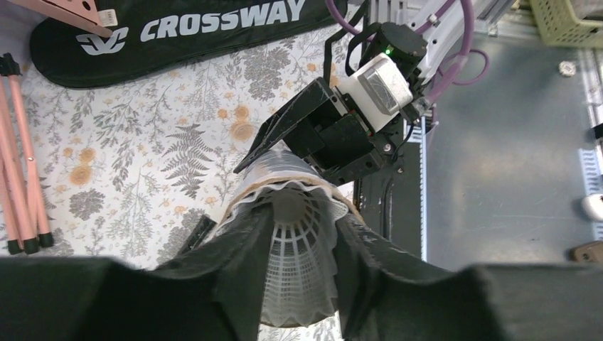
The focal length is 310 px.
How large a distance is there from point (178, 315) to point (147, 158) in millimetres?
612

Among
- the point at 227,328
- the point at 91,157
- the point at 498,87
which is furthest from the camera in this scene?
the point at 498,87

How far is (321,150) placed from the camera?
13.17 inches

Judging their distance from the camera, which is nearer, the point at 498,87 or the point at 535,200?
the point at 535,200

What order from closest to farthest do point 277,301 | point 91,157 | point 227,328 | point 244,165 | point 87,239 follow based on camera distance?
1. point 227,328
2. point 277,301
3. point 244,165
4. point 87,239
5. point 91,157

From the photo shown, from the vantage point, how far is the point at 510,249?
576 mm

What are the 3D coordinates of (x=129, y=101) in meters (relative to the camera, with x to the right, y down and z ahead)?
(-0.362, -0.151, 0.630)

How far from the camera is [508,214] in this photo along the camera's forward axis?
598 millimetres

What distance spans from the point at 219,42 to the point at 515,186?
69.3 centimetres

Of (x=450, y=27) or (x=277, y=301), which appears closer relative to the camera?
(x=277, y=301)

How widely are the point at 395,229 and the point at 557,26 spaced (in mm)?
618

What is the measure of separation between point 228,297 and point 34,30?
857 millimetres

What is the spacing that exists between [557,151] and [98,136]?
0.95 m

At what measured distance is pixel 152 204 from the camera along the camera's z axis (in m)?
0.57

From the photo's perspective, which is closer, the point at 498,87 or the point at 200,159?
the point at 200,159

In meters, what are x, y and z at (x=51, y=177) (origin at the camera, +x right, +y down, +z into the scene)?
(-0.476, 0.007, 0.572)

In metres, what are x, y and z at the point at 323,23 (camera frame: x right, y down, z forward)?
(0.049, -0.350, 0.710)

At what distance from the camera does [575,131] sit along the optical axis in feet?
2.18

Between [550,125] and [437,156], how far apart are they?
0.28m

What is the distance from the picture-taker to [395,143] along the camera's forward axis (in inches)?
24.51

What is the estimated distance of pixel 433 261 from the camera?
561 mm

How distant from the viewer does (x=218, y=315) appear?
0.07 m

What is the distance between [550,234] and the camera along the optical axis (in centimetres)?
59.0
